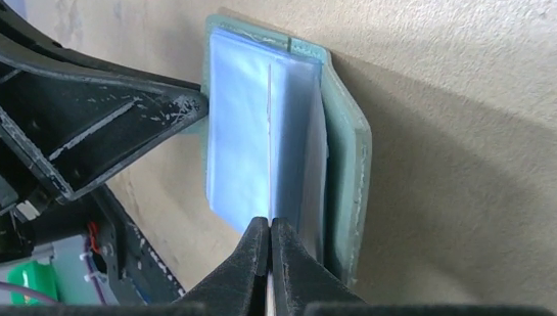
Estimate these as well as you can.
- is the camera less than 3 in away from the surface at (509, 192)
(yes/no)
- no
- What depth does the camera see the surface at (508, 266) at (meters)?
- about 0.125 m
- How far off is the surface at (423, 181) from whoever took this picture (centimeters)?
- about 14.3 cm
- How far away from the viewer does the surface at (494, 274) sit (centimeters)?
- about 12.9 cm
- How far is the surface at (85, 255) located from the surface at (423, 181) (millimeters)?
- about 502 mm
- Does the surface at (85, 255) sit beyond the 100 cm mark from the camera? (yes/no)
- no
